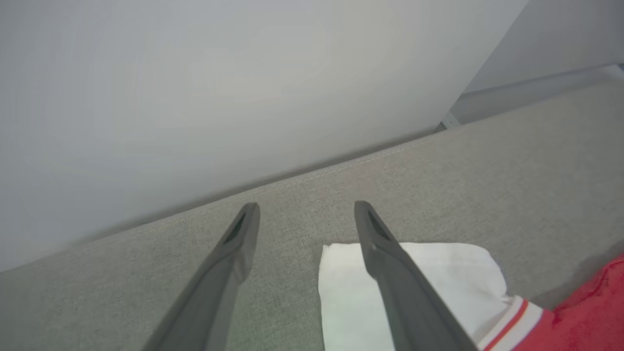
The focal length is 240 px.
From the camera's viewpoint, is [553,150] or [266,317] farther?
[553,150]

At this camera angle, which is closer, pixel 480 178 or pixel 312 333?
pixel 312 333

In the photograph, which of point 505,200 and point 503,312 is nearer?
point 503,312

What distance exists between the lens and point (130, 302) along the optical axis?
17.5 centimetres

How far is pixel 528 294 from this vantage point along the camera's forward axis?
181mm

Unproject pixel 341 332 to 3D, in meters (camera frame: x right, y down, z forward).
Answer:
(0.022, 0.115, 0.162)

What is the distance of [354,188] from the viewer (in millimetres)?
240

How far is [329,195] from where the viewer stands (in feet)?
0.768

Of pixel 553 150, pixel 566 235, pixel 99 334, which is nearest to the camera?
pixel 99 334

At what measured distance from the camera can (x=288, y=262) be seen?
0.633ft

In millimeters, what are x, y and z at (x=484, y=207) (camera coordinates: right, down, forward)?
(170, 40, 228)

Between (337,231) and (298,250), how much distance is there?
0.123 ft

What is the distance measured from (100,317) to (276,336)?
5.22 inches

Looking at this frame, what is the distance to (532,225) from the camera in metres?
0.218

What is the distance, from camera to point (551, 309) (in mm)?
176

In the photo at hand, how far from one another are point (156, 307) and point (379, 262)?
0.600 ft

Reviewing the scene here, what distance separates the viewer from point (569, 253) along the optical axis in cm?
20.2

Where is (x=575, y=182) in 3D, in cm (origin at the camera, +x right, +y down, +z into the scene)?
(29.7, 1.7, 25.0)

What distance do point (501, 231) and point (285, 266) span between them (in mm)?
198

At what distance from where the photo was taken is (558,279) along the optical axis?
0.188 metres

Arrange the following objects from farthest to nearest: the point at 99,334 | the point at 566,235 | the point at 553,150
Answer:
the point at 553,150, the point at 566,235, the point at 99,334

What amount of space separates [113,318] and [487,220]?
32.4 cm

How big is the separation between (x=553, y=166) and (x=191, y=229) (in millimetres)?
395
